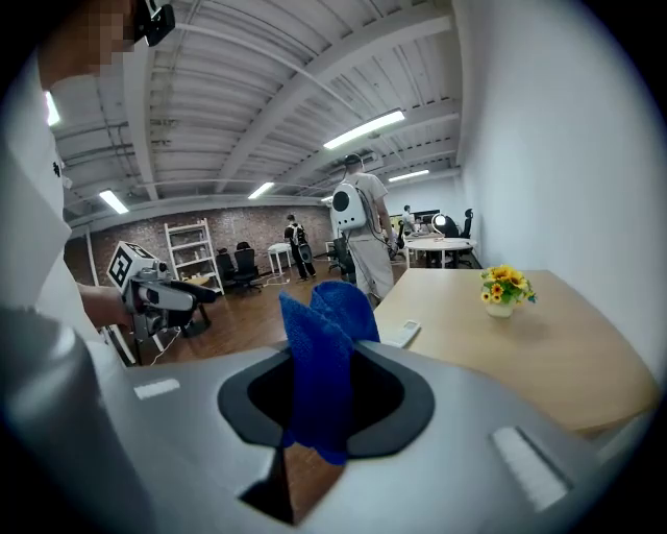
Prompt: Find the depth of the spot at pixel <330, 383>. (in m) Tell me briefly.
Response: Somewhere near 0.08 m.

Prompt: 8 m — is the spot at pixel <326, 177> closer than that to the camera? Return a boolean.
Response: True

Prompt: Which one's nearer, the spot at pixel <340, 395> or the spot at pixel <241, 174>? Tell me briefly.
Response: Closer: the spot at pixel <340, 395>

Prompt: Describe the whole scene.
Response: A gripper holds a blue cloth in the foreground, beside a light wooden table with a small pot of yellow flowers and a white handheld object on it. Behind it is a large room with a wooden floor, a brick wall, a white shelf, office chairs and a round white table. Several people are in the room, including one in light clothing wearing a white backpack-like device.

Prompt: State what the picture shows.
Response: A fisheye view of a gripper holding a blue cloth next to a wooden table with a pot of yellow flowers, in an office-like room with people in the background.

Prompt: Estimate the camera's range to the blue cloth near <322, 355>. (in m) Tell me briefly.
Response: Maybe 0.08 m.

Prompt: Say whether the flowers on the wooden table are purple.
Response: No, they are mostly yellow.

